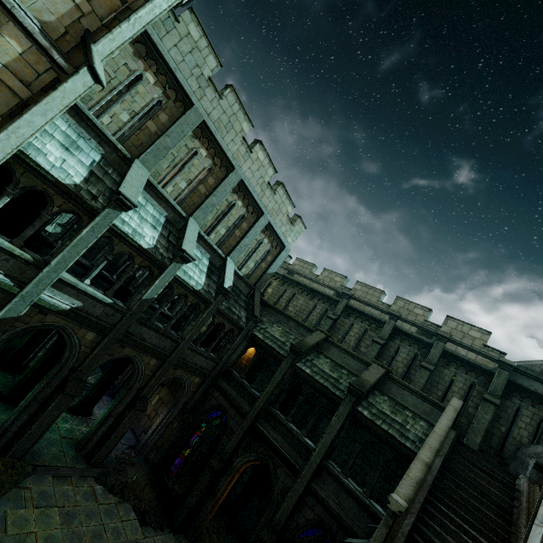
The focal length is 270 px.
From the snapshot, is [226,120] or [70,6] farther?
[226,120]

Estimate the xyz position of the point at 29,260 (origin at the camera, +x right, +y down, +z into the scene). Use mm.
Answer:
(-7340, -347, 8227)

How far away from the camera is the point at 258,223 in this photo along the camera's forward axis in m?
15.7

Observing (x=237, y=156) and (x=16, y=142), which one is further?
(x=237, y=156)

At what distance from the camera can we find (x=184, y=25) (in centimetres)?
1012

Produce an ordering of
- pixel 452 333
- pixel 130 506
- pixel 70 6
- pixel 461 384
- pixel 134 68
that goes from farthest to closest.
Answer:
pixel 452 333
pixel 461 384
pixel 130 506
pixel 134 68
pixel 70 6

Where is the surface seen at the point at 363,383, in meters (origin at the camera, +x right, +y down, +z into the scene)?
(4.11, 5.01, 12.11)

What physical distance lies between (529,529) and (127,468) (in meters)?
14.8

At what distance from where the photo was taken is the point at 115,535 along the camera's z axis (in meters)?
9.86

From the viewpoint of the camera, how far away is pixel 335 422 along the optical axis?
1149 centimetres

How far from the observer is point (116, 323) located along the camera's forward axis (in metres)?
10.8

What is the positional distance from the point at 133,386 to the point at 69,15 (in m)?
12.9

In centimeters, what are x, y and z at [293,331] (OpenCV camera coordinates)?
(132, 364, 1652)

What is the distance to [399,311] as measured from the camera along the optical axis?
17.5 m

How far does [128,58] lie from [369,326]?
18.1m

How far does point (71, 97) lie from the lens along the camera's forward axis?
6863 millimetres

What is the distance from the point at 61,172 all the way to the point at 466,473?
644 inches

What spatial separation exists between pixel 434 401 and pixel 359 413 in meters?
3.27

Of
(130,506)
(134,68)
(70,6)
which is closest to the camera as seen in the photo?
(70,6)

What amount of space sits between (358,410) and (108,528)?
10445 millimetres

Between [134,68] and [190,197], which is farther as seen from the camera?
[190,197]

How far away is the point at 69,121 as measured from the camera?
891 cm

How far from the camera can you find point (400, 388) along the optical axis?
12.6 meters
